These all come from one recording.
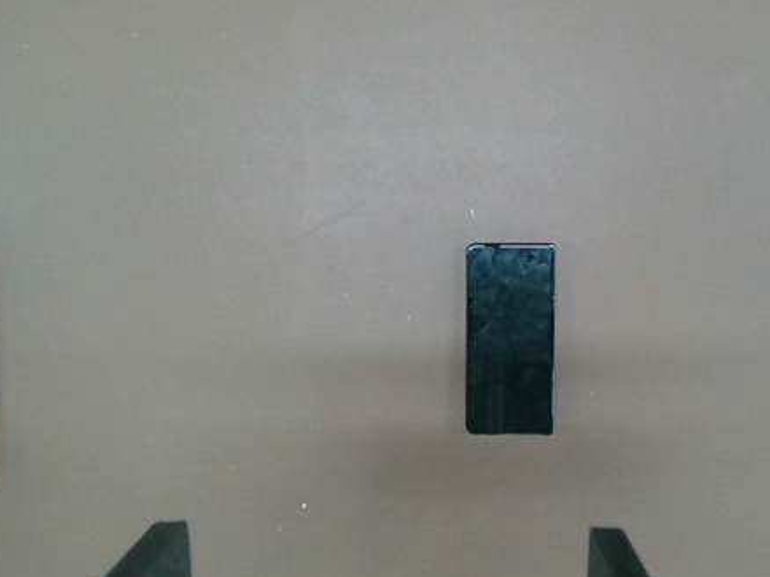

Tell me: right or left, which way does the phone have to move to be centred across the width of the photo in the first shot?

left

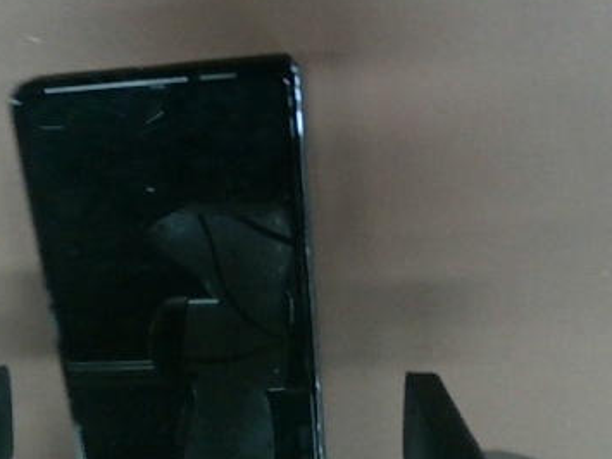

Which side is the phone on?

left

